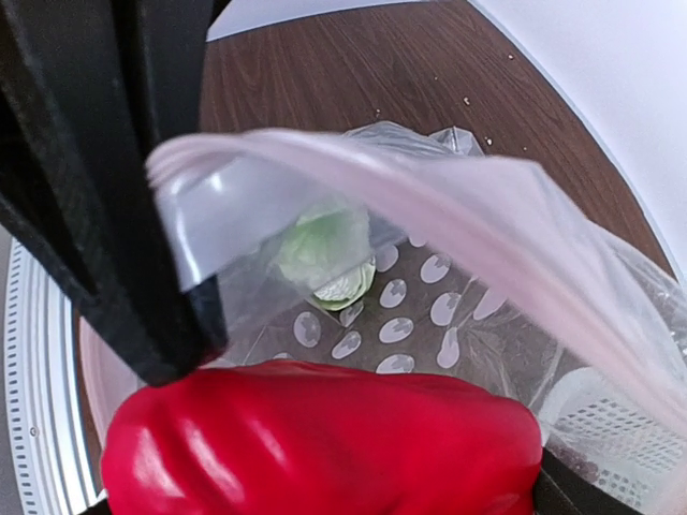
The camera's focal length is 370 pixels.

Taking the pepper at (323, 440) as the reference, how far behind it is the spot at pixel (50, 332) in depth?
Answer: ~26.2 cm
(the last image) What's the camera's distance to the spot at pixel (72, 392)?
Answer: ~29.0 cm
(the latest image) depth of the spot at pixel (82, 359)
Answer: ~30.5 cm
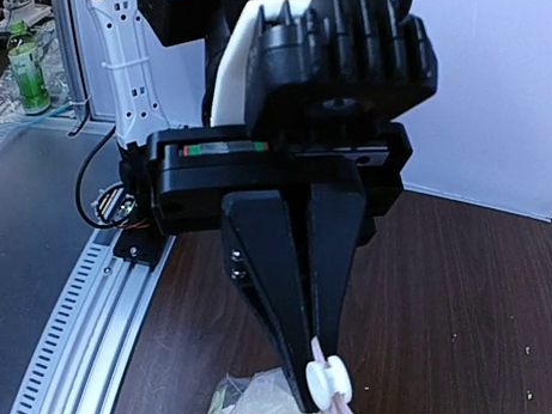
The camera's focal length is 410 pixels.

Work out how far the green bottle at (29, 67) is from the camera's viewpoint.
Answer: ~70.4 cm
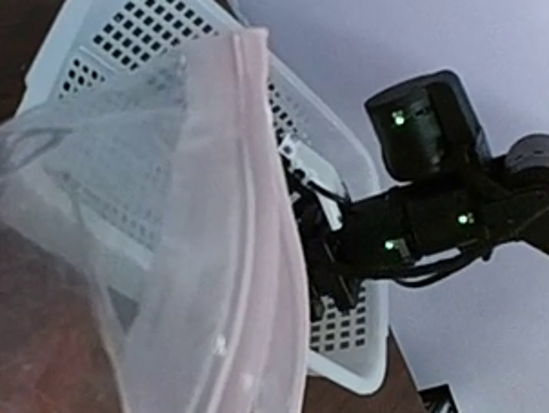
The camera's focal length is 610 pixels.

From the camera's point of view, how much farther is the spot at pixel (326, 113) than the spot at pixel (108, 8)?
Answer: ~11.2 cm
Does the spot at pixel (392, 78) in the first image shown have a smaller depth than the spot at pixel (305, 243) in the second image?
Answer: no
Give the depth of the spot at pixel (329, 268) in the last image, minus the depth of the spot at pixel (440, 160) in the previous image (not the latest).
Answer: -24.7 cm
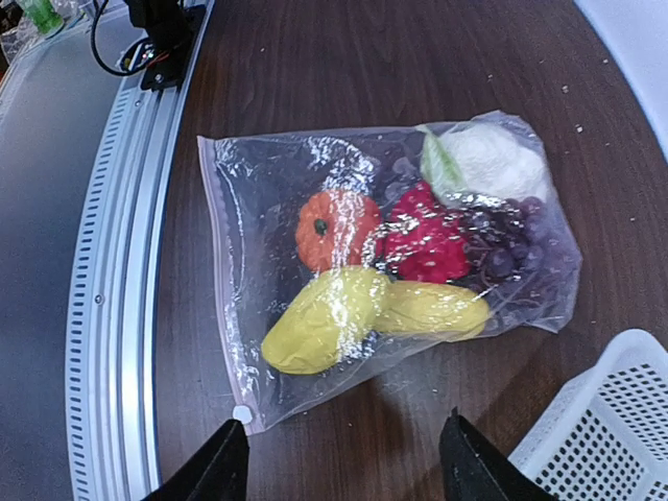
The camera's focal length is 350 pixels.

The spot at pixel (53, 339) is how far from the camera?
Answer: ~31.8 cm
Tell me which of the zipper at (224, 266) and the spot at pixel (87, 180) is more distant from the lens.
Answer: the spot at pixel (87, 180)
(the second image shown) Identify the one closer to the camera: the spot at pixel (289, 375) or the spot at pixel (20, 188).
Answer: the spot at pixel (289, 375)
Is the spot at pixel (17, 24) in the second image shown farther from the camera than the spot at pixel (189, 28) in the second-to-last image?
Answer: yes
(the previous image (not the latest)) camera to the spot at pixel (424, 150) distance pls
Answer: ~40.5 cm
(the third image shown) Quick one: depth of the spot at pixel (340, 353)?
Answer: ~49.7 cm
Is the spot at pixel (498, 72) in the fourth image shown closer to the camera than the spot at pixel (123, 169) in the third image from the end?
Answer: yes
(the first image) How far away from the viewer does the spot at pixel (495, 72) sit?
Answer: ~46.4 cm
